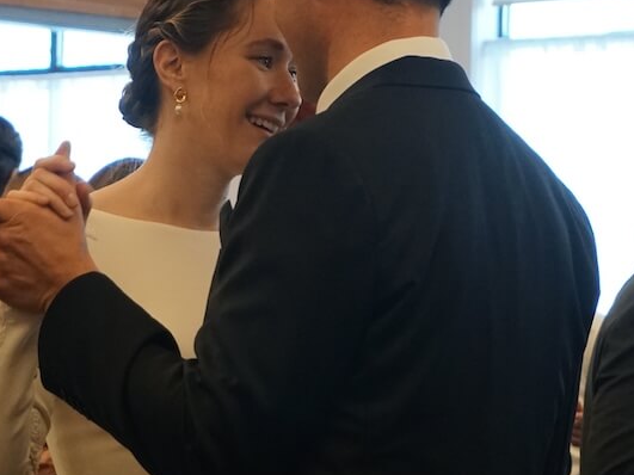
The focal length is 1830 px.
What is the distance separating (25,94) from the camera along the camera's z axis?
14.4m

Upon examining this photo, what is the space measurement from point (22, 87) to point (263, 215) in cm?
1315

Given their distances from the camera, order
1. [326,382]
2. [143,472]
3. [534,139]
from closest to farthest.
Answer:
[326,382], [143,472], [534,139]

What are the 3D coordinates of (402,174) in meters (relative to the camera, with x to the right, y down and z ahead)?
(0.07, -0.05, 1.58)

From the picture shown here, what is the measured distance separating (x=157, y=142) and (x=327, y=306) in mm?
661

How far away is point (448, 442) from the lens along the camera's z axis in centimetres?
158

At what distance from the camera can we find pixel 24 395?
1847mm

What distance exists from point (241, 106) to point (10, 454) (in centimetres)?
46

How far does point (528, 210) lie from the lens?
1.69 m

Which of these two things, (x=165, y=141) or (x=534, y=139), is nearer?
(x=165, y=141)

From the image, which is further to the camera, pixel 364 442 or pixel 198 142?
pixel 198 142

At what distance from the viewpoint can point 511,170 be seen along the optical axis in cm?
169

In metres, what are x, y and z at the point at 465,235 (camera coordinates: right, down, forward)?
(0.13, 0.00, 1.61)

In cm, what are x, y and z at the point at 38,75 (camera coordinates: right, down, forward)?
(-216, -126, 1435)

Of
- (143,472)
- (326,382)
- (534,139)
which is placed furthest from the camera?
(534,139)

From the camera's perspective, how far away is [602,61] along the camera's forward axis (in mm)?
11408

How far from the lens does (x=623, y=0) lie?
11.5 m

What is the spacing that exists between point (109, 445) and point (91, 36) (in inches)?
491

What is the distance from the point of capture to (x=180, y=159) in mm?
2089

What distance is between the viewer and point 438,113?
1650mm

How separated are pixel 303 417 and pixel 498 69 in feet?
34.4

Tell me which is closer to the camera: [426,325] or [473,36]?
[426,325]

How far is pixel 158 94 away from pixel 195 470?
700 mm
